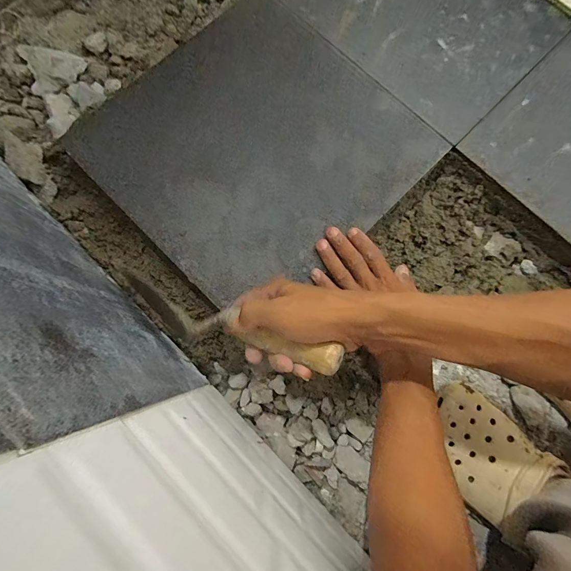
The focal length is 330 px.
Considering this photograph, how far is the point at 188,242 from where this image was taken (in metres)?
0.434

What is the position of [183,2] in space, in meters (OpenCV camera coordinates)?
(-0.185, -0.512, 0.606)

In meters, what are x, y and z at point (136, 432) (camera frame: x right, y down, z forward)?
(-0.089, 0.088, 0.195)

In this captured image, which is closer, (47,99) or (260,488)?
(260,488)

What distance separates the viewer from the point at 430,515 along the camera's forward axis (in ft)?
0.769

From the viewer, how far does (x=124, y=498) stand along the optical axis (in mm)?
143

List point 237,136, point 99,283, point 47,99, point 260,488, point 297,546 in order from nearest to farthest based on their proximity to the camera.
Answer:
point 297,546, point 260,488, point 99,283, point 237,136, point 47,99

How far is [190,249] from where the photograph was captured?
0.432 m

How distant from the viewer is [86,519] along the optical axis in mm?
120

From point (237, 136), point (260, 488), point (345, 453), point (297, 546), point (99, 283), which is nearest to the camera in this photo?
point (297, 546)

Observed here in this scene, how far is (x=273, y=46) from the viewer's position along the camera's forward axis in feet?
1.673

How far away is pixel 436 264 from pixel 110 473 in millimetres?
464

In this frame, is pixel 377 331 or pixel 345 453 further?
pixel 345 453

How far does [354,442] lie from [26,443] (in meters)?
0.403

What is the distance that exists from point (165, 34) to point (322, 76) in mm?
305

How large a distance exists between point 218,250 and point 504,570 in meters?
0.544

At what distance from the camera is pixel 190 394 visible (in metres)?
0.328

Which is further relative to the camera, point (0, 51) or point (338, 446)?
point (0, 51)

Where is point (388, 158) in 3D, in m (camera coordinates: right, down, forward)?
(0.146, -0.179, 0.470)

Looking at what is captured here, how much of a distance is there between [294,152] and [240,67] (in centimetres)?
16.3

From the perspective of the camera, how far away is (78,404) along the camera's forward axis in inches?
6.65

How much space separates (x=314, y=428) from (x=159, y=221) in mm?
339

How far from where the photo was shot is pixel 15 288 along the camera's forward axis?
0.213 metres
